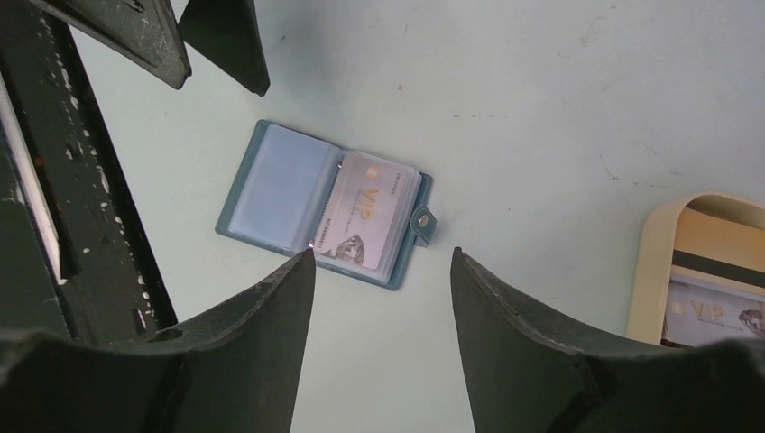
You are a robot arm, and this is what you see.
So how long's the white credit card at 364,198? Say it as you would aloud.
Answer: nine centimetres
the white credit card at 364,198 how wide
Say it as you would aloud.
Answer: five centimetres
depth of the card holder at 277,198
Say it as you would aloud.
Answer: thirty-two centimetres
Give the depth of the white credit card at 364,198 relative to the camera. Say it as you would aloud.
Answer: thirty-two centimetres
